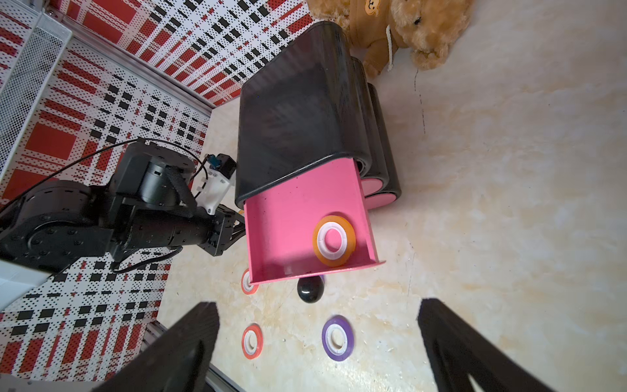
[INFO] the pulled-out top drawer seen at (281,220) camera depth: 0.313 m
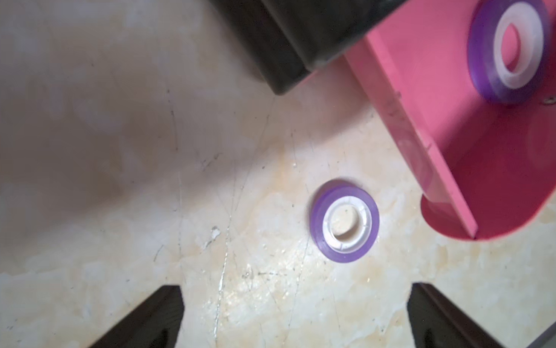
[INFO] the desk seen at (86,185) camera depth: 0.151 m
